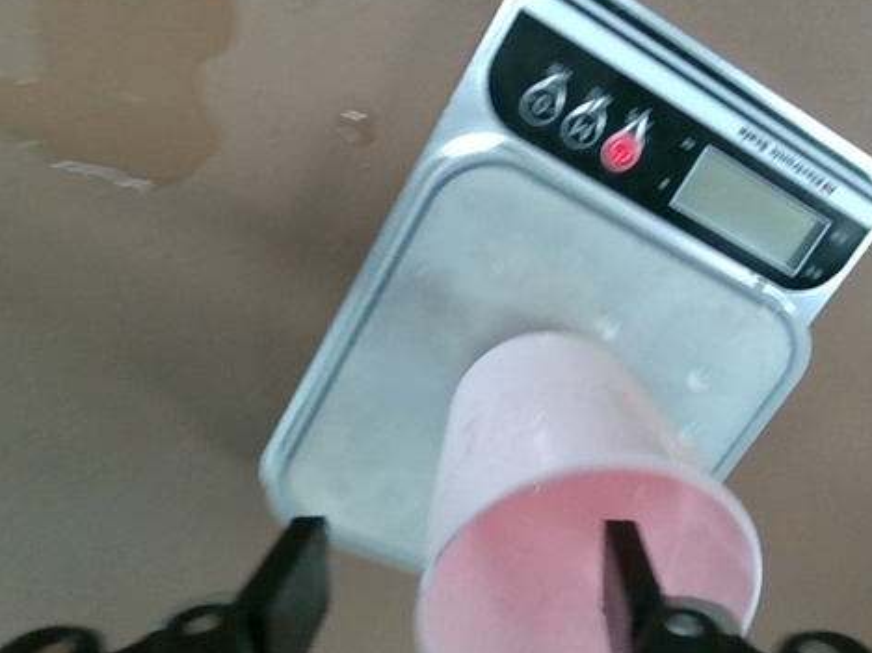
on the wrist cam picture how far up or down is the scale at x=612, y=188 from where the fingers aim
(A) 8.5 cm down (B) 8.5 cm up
(B) 8.5 cm up

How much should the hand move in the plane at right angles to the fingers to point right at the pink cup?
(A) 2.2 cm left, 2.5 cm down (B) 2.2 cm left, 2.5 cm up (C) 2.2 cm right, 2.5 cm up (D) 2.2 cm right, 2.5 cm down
(C) 2.2 cm right, 2.5 cm up

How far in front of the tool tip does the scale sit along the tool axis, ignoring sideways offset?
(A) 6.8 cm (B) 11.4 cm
(A) 6.8 cm

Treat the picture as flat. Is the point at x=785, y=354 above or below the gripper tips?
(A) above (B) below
(A) above

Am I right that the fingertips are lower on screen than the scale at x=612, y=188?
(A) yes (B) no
(A) yes

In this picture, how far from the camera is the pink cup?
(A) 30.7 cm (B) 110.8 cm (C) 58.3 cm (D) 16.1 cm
(D) 16.1 cm

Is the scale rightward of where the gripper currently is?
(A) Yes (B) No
(A) Yes

